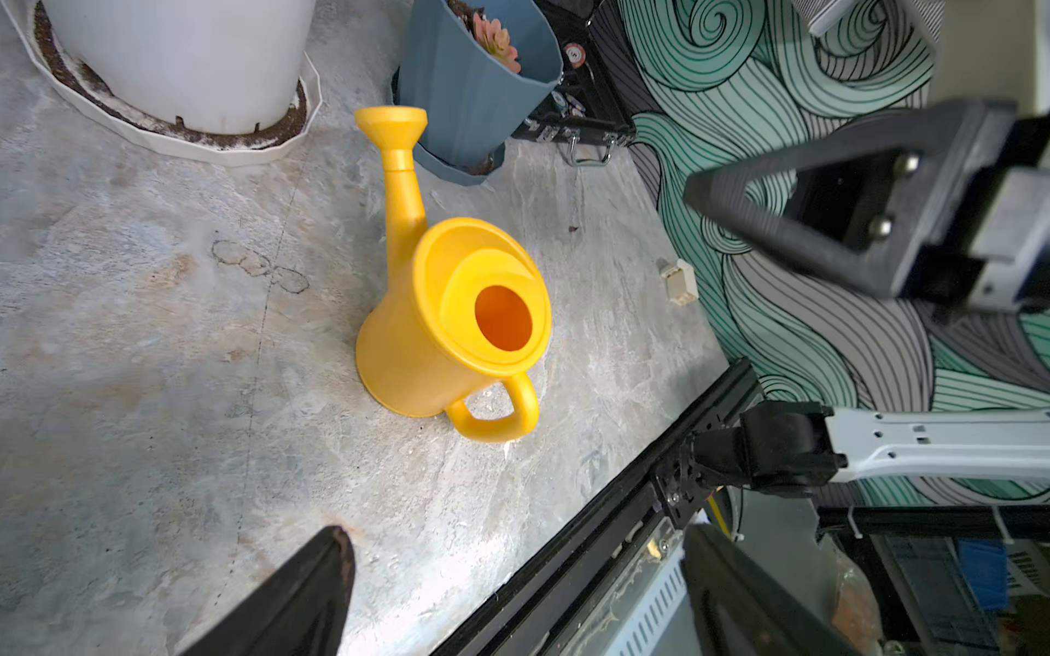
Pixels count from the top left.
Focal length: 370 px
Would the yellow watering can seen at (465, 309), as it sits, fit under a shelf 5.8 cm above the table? No.
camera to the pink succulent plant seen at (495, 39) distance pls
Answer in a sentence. Its depth is about 33.3 cm.
